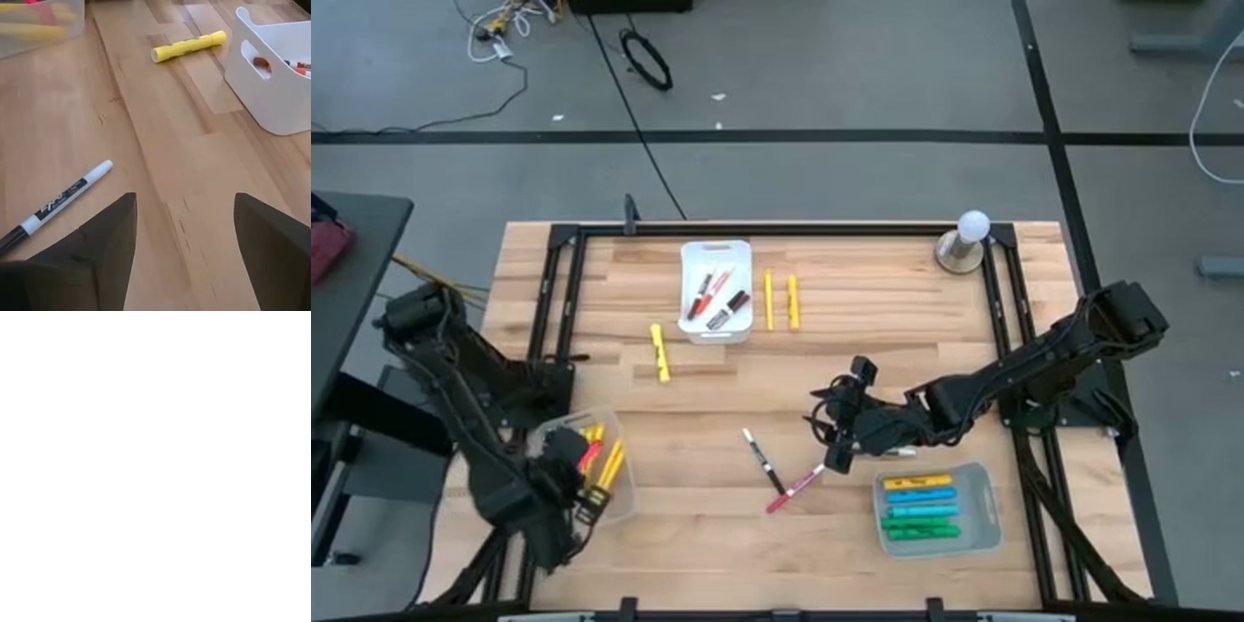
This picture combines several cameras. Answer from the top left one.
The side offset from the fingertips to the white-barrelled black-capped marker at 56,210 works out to 95 mm left.
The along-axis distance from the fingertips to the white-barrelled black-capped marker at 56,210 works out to 100 mm.
